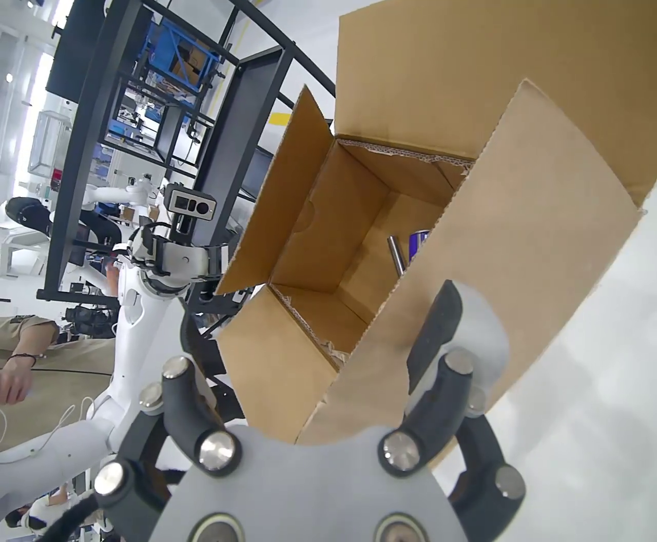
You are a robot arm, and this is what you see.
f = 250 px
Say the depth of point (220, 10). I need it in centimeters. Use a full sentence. The camera sees point (220, 10) at a depth of 292.3 cm.
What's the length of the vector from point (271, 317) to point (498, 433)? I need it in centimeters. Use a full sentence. The direct distance between point (271, 317) and point (498, 433) works out to 31.5 cm.
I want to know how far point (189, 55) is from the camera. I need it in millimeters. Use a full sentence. Along the camera's viewing axis, point (189, 55) is 2822 mm out.
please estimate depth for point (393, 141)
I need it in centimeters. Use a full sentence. The depth of point (393, 141) is 25.2 cm.
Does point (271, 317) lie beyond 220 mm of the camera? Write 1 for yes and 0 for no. 1
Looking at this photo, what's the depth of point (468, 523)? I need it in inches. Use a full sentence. Looking through the camera, point (468, 523) is about 2.1 in away.
